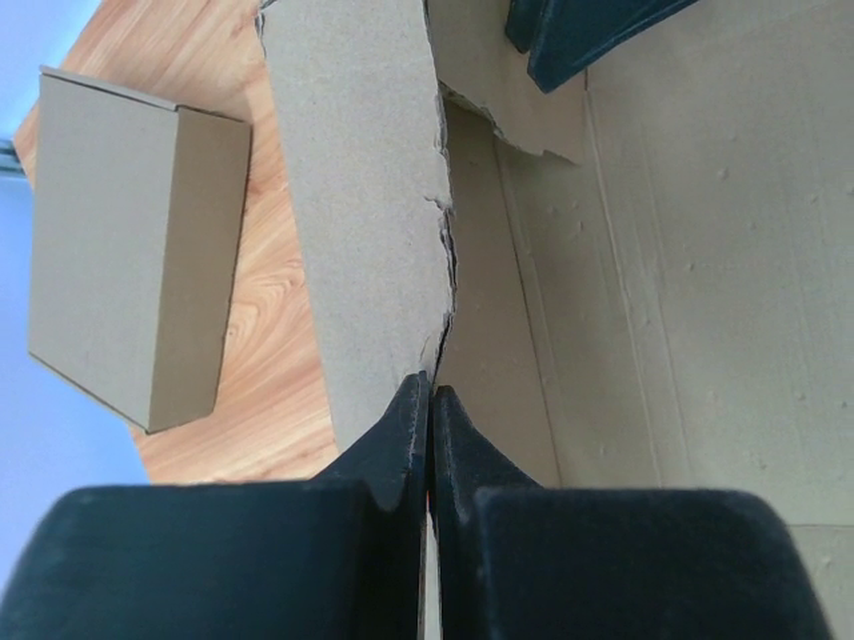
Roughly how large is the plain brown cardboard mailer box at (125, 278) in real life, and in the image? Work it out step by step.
Real size ≈ 25.7 cm
Opposite edges: (109, 406), (148, 96)
Size in the image = √((148 - 109)² + (406 - 96)²) = 312 px
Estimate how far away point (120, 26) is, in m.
0.467
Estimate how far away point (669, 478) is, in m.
0.296
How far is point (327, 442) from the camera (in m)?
0.417
